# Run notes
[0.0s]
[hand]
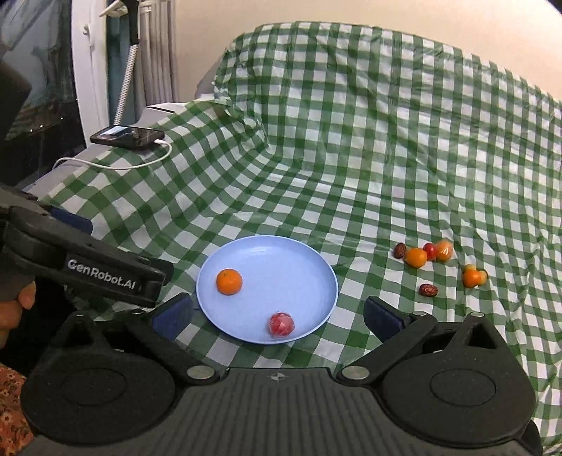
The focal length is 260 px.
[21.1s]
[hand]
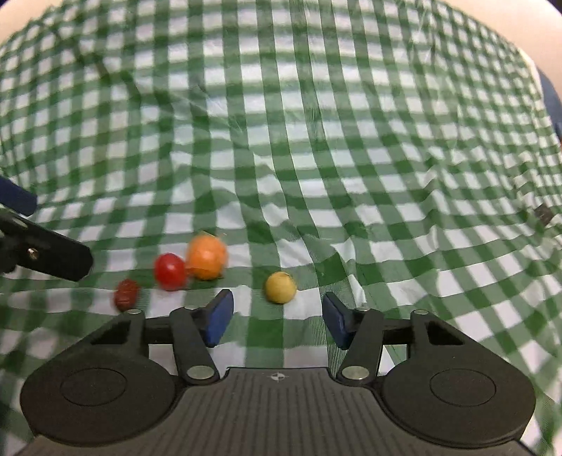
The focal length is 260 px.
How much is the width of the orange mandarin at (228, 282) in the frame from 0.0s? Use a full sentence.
The orange mandarin at (228, 282) in the frame from 0.0s is roughly 38 millimeters across.
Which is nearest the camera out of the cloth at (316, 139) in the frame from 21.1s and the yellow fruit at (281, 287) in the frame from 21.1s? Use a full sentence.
Measured from the camera, the closer of the cloth at (316, 139) in the frame from 21.1s and the yellow fruit at (281, 287) in the frame from 21.1s is the yellow fruit.
